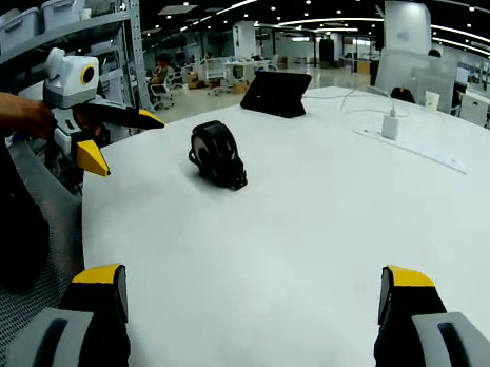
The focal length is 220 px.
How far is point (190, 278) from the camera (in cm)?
18.8
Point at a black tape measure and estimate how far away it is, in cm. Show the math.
Position in the image: (213, 153)
Edges: (203, 125), (224, 185)
Apparent size = √((224 − 203)² + (185 − 125)²) = 64 px
Physical size ≈ 9.5 cm
Depth = focal length × physical size / apparent size = 220 × 9.5 / 64 = 32.7 cm
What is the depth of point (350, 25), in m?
4.726
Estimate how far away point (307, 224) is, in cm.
24.7
